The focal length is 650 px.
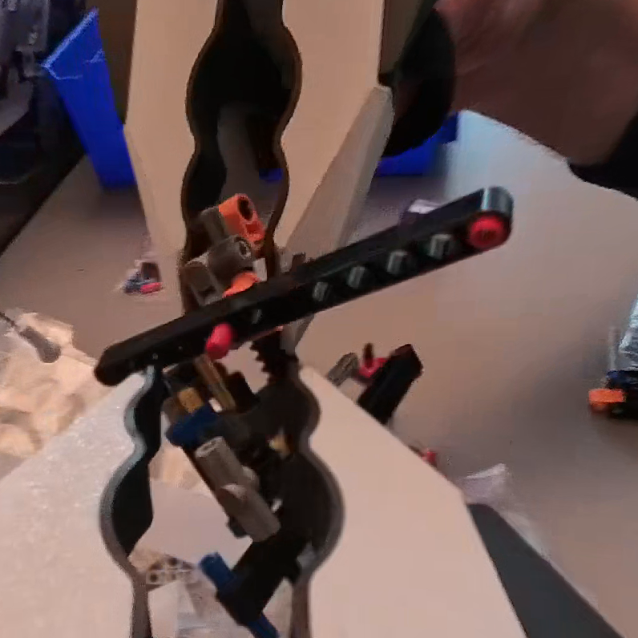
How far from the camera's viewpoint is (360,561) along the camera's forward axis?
81 millimetres

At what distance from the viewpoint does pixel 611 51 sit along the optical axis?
0.866ft

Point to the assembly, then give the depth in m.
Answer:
[225, 457], 0.134 m

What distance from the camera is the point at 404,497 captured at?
3.72 inches

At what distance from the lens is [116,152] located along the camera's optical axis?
52.7cm

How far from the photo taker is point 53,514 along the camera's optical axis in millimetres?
83

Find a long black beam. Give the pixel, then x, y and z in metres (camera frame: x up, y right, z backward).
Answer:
(305, 284), at (0.005, -0.004, -0.132)
